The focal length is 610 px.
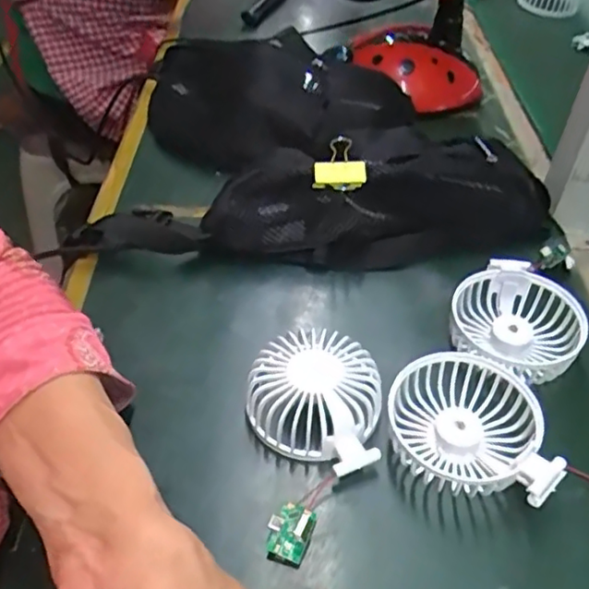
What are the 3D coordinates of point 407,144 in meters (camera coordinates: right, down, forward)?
(0.097, -0.128, 0.525)

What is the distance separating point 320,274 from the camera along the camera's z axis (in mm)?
503

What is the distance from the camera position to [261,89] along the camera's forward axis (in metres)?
0.603

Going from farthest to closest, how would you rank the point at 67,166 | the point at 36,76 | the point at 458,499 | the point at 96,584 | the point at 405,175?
the point at 67,166 → the point at 36,76 → the point at 405,175 → the point at 458,499 → the point at 96,584

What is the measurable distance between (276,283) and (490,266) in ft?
0.536

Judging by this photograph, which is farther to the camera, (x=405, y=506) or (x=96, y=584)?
(x=405, y=506)

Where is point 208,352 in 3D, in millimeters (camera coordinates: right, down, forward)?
(-63, 42, 448)

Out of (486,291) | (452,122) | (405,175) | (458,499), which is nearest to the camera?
(458,499)

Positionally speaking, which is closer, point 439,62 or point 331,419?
point 331,419

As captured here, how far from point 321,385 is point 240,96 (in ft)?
1.172

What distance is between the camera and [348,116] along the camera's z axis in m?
0.567

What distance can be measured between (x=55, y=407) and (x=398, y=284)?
285 mm

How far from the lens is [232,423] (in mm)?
409

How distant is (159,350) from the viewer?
45.4 centimetres

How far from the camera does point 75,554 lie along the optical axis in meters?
0.255

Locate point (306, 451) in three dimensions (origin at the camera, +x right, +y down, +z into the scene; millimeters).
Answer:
(7, 97, 378)

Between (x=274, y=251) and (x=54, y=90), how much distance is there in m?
0.693

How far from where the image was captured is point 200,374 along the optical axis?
1.433ft

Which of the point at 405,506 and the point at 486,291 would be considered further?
the point at 486,291

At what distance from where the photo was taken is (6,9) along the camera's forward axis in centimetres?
96.5

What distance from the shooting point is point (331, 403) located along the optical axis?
37.5cm

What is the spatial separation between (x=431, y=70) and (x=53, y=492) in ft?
1.857

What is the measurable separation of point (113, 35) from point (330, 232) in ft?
2.050
